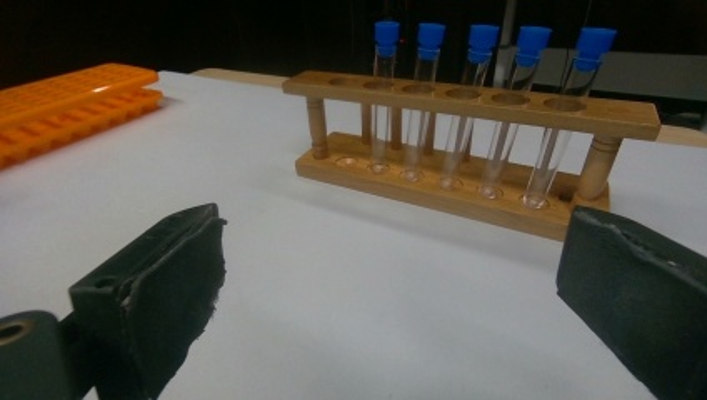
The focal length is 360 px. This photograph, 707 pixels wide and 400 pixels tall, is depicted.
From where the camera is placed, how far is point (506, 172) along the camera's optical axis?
28.4cm

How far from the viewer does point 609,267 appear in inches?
2.88

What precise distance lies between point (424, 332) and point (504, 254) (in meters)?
0.081

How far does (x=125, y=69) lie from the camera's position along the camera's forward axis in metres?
0.501

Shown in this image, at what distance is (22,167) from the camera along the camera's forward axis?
380 millimetres

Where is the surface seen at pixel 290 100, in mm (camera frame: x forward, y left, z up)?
(489, 83, 133)

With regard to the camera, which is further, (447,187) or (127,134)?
(127,134)

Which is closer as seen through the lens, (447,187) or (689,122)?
(447,187)

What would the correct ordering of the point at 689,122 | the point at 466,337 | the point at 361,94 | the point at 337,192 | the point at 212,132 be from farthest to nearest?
the point at 689,122
the point at 212,132
the point at 337,192
the point at 361,94
the point at 466,337

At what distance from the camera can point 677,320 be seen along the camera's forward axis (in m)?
0.061

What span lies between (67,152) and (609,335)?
19.89 inches

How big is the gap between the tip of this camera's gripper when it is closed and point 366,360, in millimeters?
100

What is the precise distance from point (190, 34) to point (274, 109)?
48.78 inches

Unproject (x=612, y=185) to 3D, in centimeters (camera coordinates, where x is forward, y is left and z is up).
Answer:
(28.3, -20.4, 1.1)

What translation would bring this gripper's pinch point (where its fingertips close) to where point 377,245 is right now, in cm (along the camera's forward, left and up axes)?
(13.5, -0.8, -2.5)

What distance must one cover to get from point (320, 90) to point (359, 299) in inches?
5.98

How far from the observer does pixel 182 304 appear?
0.069m

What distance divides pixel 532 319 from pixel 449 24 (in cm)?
167.3

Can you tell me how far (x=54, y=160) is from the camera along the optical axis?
15.28 inches

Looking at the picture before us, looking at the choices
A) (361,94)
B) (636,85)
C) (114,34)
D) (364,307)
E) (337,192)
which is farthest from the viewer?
(636,85)

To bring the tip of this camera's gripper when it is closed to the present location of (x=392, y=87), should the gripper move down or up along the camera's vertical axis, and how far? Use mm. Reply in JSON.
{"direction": "up", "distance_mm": 85}

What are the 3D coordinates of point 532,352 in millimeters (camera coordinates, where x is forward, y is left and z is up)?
(177, -88, -75)

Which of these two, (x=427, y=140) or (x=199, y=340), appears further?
(x=427, y=140)

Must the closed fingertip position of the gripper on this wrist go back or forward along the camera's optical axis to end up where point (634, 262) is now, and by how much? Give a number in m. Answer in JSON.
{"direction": "back", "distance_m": 0.044}

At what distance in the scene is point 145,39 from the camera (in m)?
1.243

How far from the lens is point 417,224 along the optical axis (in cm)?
26.2

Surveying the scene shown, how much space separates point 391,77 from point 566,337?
0.633ft
